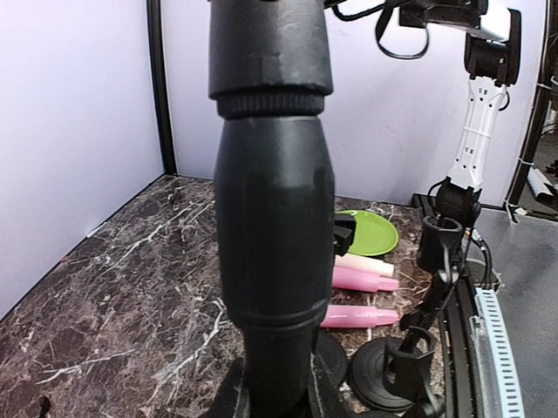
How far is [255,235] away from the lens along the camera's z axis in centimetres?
5.5

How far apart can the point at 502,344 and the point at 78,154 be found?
0.874 m

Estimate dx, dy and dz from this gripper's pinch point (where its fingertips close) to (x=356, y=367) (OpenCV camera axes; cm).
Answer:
(10.4, 14.3, 23.9)

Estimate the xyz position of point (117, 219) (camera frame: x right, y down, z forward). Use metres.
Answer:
(-0.363, 0.023, 0.640)

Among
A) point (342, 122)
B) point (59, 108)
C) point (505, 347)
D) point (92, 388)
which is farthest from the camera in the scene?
point (342, 122)

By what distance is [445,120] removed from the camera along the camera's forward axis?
621 millimetres

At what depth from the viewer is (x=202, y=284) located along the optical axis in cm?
47.9

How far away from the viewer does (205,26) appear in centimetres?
66.9

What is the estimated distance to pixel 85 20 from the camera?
0.474 m

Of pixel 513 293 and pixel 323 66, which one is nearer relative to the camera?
pixel 323 66

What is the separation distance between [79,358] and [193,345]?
0.177 meters

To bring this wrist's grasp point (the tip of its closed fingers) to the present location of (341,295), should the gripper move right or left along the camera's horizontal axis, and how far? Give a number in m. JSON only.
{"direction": "right", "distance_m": 0.108}

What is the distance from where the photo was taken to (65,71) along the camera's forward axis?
47.0 centimetres

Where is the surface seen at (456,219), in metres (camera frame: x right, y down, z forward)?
(0.329, 0.016, 0.464)

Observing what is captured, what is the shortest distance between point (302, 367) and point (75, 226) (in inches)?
26.72

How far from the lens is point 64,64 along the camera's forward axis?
0.461 metres

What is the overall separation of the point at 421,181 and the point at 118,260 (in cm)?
73.8

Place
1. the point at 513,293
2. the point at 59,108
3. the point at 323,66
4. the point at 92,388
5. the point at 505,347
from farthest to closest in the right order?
the point at 59,108
the point at 513,293
the point at 505,347
the point at 92,388
the point at 323,66

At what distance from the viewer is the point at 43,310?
0.398 m

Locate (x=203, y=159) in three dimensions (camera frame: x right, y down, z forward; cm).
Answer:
(-20.5, -15.2, 87.8)

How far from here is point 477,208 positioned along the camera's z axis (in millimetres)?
437

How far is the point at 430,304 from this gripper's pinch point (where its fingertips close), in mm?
204

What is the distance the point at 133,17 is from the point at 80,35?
0.190 m

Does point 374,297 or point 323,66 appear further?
point 374,297

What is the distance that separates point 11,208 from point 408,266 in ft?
2.442

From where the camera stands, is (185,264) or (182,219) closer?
(185,264)

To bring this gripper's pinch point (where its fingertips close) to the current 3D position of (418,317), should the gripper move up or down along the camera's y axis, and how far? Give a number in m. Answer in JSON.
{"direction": "down", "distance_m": 0.044}
